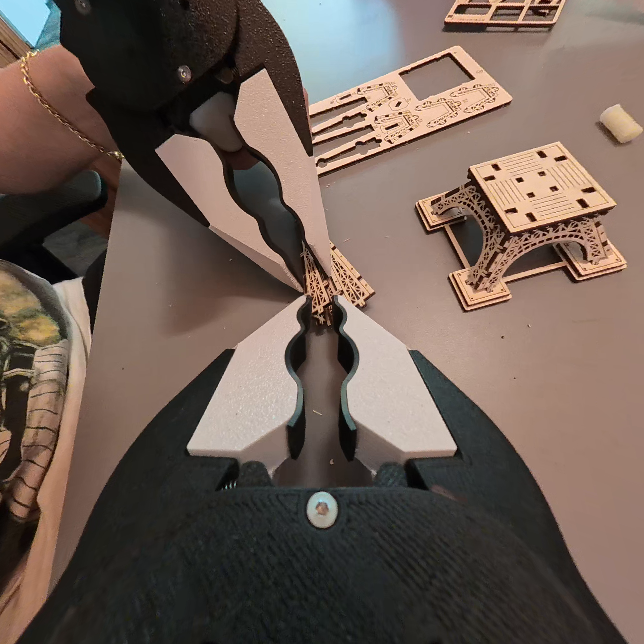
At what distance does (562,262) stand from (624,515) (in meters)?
0.119

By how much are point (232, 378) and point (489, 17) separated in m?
0.369

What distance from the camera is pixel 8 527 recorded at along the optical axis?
18.4cm

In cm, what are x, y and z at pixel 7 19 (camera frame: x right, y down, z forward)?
(-294.7, -283.7, 253.2)

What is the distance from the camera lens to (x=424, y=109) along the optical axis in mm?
218

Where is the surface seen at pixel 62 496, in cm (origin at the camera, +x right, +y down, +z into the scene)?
(-18.3, 12.3, 19.0)

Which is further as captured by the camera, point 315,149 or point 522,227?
point 315,149

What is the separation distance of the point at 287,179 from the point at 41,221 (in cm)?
38.5

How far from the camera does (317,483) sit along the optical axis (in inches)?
5.39

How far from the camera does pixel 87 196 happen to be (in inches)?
13.41

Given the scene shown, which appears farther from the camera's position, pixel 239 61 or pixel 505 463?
pixel 239 61

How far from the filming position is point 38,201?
1.111 ft

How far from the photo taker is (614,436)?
0.120 metres

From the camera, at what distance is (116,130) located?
12.8cm

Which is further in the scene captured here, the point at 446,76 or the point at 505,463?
the point at 446,76

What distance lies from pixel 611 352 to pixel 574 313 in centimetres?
2.3

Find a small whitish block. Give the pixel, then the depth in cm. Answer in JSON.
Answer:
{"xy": [622, 123], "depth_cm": 16.9}

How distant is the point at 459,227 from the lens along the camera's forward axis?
0.175 metres

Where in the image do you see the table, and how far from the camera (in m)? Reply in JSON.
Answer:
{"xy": [429, 161], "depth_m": 0.200}
